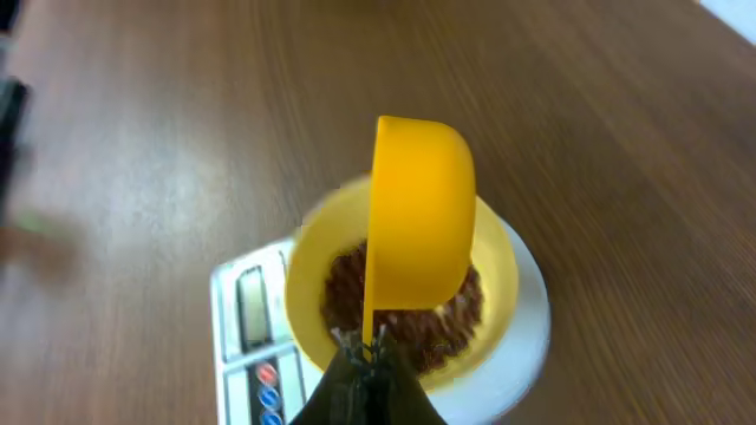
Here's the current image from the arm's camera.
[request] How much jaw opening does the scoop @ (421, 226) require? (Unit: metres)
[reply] 0.028 m
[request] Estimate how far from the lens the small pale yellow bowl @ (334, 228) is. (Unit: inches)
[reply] 9.1 in
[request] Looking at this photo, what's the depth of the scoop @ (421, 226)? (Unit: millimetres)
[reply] 101 mm
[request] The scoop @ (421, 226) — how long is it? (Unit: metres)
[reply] 0.055 m
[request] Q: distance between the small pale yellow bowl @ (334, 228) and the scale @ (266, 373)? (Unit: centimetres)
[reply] 10.6 cm
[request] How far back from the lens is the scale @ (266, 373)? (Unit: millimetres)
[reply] 246 mm
